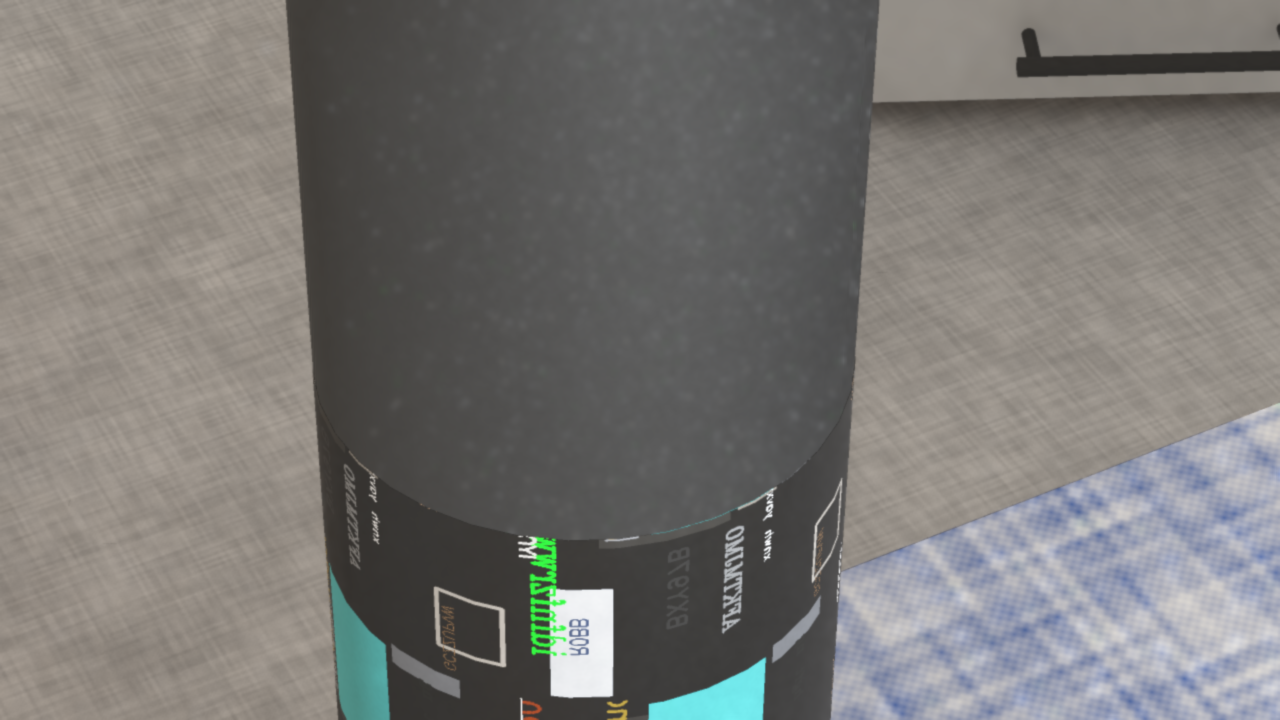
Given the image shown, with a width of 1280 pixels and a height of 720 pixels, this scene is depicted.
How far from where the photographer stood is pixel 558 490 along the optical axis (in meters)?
0.514

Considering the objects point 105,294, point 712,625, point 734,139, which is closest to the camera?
point 734,139

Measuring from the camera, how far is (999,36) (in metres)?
1.868

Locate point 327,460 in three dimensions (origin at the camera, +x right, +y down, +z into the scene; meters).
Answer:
(-0.050, 0.016, 0.549)

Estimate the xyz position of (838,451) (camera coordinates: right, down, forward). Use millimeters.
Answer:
(32, 15, 547)

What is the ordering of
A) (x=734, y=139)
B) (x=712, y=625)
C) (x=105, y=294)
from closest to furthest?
(x=734, y=139) < (x=712, y=625) < (x=105, y=294)

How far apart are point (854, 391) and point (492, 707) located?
1.201m

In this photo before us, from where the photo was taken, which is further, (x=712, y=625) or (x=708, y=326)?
(x=712, y=625)

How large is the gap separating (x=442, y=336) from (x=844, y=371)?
0.235ft

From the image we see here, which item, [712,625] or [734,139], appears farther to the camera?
[712,625]

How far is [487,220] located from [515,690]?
0.317ft

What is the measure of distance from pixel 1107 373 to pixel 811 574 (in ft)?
3.998

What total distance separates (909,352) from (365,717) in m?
1.204

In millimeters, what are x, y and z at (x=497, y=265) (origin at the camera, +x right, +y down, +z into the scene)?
(-20, -13, 486)

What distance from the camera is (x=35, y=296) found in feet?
5.879

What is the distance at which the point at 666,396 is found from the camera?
50.4 centimetres

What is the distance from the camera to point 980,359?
5.780 ft

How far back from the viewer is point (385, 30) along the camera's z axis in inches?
18.70

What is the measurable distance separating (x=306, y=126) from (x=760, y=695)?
0.127 metres

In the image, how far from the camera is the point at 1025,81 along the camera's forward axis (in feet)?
6.199

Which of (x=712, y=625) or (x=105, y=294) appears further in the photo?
(x=105, y=294)

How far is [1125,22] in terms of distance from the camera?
1.866m

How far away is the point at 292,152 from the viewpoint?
188.4 cm
